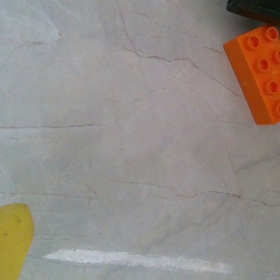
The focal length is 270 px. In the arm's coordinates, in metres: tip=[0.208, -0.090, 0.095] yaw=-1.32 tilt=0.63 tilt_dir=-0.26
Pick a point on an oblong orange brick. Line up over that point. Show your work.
Oblong orange brick: pixel (265, 75)
Going straight down, the gripper lands at: (123, 182)
Gap right in the image ~ 0.090 m
Gap up in the image ~ 0.068 m
Image right, in the arm's axes = (cos(yaw), sin(yaw)) = (cos(-1.32), sin(-1.32)) = (0.248, -0.969)
Image up, in the arm's axes = (-sin(yaw), cos(yaw)) = (0.969, 0.248)
Move = gap right * image right + gap up * image up = 0.090 * (0.248, -0.969) + 0.068 * (0.969, 0.248) = (0.088, -0.070) m
Goal = tip + move = (0.208, -0.090) + (0.088, -0.070) = (0.296, -0.160) m
Distance to move = sqrt(0.088**2 + (-0.070)**2) = 0.112 m
Lined up before moving (within 0.02 m)? 0.112 >= 0.02, so no
